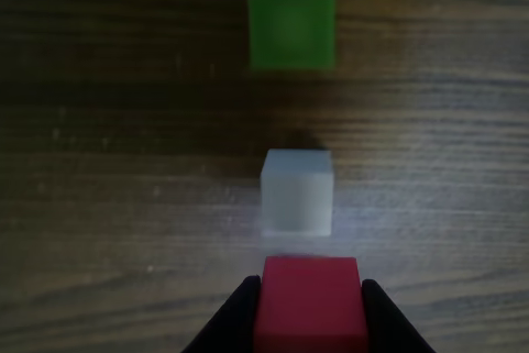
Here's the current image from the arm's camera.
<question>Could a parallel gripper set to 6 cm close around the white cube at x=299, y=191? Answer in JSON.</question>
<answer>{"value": true}</answer>
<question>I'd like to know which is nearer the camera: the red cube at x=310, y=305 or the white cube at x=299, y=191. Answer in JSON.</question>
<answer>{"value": "red cube"}</answer>
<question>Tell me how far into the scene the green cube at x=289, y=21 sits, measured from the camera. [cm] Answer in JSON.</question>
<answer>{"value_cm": 10.9}</answer>
